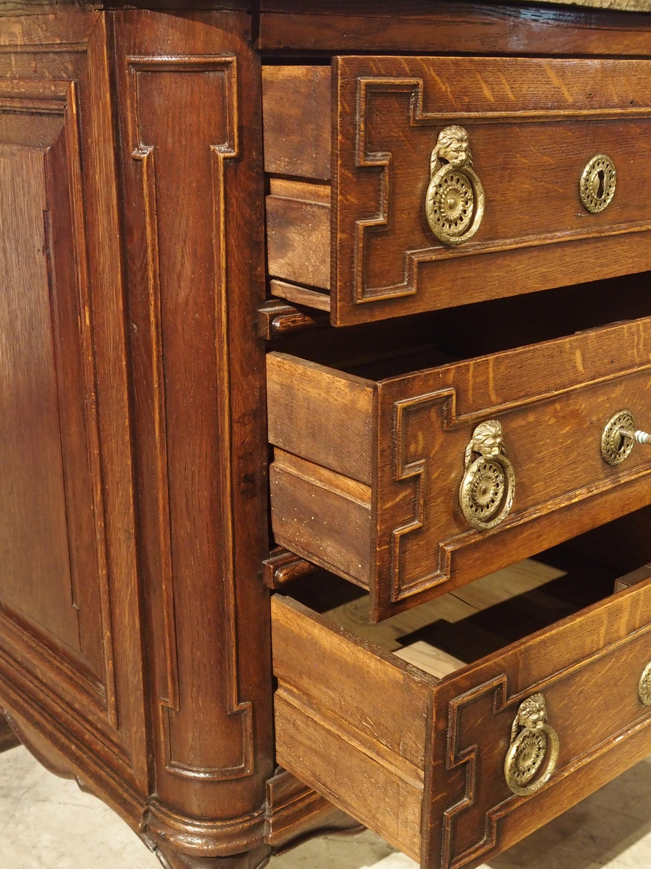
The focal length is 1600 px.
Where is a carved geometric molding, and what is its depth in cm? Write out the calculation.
Pixel: (174, 358)
Edge pixels: (179, 61), (205, 780)
Size in pixels = √((205 − 179)² + (780 − 61)²) = 719 px
Real size ≈ 63.5 cm
Depth = focal length × real size / size in pixels = 1600 × 63.5 / 719 = 141.3 cm
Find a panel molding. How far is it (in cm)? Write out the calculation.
Pixel: (225, 408)
Edge pixels: (178, 59), (204, 779)
Size in pixels = √((204 − 178)² + (779 − 59)²) = 720 px
Real size ≈ 64.5 cm
Depth = focal length × real size / size in pixels = 1600 × 64.5 / 720 = 143.3 cm
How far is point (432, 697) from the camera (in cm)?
137.1
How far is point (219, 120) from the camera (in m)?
1.371
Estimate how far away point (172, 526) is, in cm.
149.2
